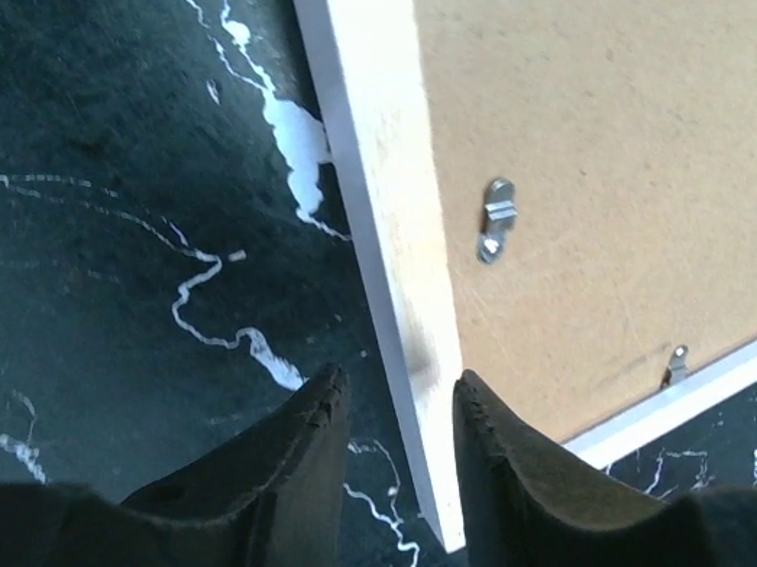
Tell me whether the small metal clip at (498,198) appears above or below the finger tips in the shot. The small metal clip at (498,198) appears above the finger tips in the shot.
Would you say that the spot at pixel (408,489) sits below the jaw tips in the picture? Yes.
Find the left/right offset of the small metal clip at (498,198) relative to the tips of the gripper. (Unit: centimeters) That's 2.4 centimetres to the right.
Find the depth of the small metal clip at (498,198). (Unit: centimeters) I'd say 15.1 centimetres.
